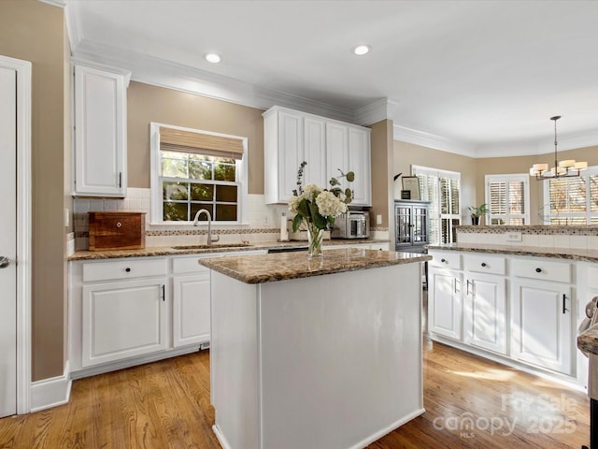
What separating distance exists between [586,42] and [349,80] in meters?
2.16

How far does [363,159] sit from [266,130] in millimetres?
1421

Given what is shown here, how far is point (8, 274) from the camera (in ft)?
6.51

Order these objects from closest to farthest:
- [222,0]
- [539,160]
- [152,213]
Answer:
[222,0], [152,213], [539,160]

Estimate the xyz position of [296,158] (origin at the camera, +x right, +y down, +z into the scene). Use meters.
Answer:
(-0.03, -0.79, 3.91)

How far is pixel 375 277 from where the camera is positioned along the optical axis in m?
1.75

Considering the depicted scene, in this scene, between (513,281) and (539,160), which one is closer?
(513,281)

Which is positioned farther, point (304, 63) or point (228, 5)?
point (304, 63)

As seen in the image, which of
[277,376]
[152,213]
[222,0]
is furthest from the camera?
[152,213]

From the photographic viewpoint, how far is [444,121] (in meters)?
5.36

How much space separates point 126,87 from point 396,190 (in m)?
4.30

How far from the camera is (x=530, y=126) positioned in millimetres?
5664

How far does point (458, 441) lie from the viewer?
67.9 inches

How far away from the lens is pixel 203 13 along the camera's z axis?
2.50 m

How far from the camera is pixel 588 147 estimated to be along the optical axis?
6.09 metres

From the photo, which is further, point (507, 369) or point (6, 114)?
point (507, 369)

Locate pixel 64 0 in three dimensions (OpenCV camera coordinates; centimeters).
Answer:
(-154, -148, 215)

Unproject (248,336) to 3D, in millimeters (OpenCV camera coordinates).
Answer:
(-219, 480, 1402)

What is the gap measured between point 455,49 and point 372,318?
275cm

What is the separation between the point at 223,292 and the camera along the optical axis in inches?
64.5

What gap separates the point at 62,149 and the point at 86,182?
1.70 ft

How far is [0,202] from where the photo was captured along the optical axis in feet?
6.45

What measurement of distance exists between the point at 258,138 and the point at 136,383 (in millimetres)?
2777
